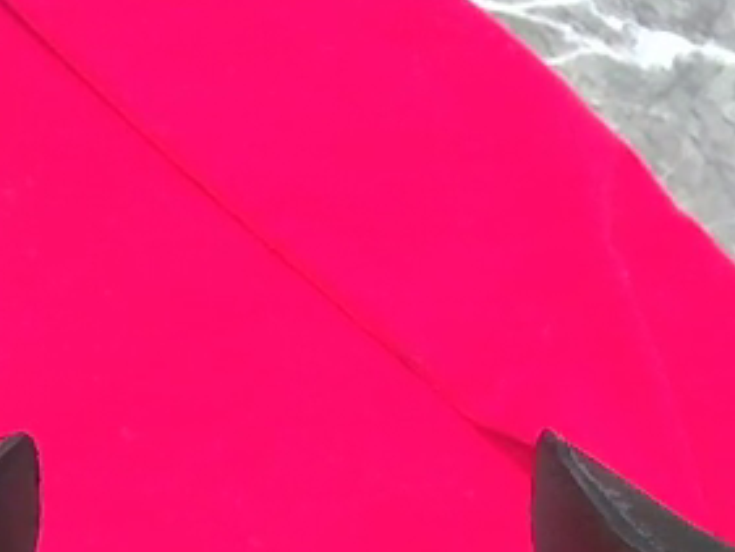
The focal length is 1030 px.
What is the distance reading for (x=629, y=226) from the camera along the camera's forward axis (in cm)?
32.4

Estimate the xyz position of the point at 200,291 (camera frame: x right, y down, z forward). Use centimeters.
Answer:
(-5.0, 0.5, 30.6)

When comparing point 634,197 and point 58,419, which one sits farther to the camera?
point 634,197

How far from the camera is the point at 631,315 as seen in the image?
0.319 m

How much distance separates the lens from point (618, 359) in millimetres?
316

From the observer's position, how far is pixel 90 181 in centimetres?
30.9

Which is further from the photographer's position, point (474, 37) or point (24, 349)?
point (474, 37)

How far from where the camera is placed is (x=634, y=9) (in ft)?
1.129

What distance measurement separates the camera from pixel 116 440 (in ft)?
0.969

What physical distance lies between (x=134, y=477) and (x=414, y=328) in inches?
3.69

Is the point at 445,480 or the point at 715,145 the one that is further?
the point at 715,145

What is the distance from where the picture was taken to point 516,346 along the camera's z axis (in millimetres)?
313

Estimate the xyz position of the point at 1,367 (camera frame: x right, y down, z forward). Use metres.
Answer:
(-0.108, 0.027, 0.296)

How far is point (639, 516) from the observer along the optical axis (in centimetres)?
11.0

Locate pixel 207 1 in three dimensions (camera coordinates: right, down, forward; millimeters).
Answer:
(-50, -85, 323)

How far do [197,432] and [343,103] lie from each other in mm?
110

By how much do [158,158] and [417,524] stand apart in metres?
0.135

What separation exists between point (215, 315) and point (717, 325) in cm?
15.4

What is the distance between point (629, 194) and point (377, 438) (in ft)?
0.359

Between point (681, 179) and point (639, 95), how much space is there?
0.030m

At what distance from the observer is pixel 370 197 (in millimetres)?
317
